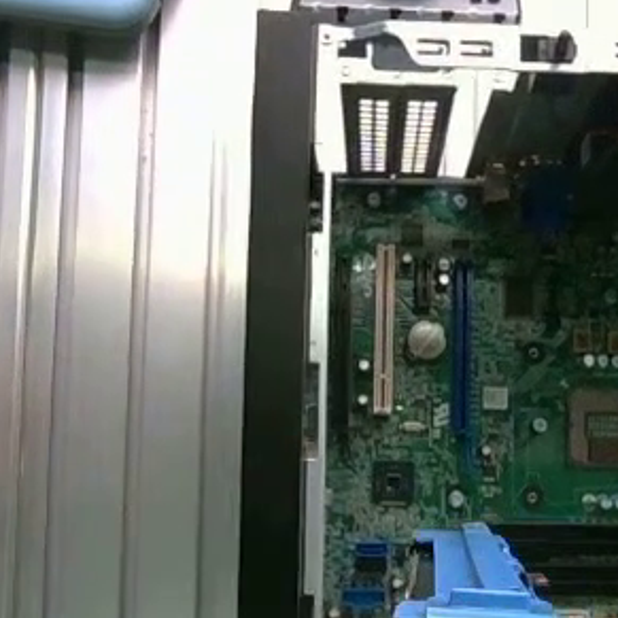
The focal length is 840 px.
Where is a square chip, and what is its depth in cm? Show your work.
Location: (608, 417)
Edge pixels: (608, 389), (608, 466)
Apparent size = 466 - 389 = 77 px
Real size ≈ 4.0 cm
Distance from the camera = focal length × real size / apparent size = 840 × 4.0 / 77 = 43.6 cm
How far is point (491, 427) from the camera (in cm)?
43.3
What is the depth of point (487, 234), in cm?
44.0
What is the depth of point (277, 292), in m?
0.276
